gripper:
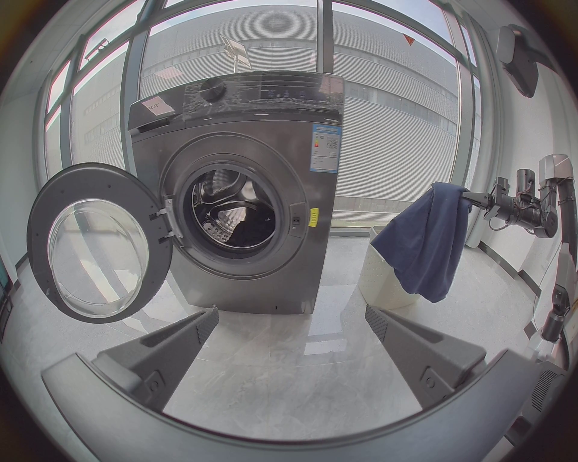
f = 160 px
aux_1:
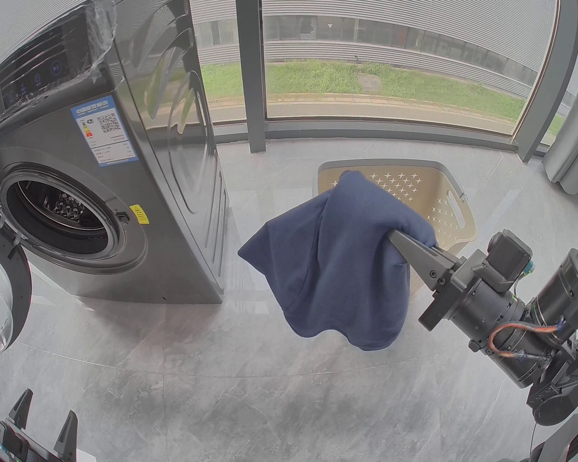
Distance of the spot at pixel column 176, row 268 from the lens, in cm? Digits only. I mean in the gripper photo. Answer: 51.4
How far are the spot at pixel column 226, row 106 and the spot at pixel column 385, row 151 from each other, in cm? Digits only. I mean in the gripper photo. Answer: 123.4
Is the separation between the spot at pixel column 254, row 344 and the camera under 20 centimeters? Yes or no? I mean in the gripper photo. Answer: No.
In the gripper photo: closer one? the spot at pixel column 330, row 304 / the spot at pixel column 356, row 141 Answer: spot at pixel column 330, row 304
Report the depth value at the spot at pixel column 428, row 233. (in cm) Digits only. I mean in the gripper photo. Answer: 30.4
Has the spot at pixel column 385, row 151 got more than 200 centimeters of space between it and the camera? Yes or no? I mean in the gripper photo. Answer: No.
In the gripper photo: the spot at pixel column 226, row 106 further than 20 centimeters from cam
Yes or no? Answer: Yes.
